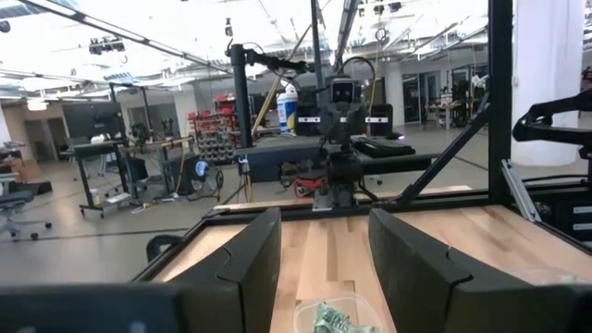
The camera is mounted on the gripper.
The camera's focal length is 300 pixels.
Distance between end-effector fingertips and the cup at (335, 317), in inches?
9.5 inches in a straight line.
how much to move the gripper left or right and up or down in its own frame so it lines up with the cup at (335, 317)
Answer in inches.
It's 1.1 inches right and 7.6 inches down.
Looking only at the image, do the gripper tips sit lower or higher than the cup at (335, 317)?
The gripper tips are higher in the image.
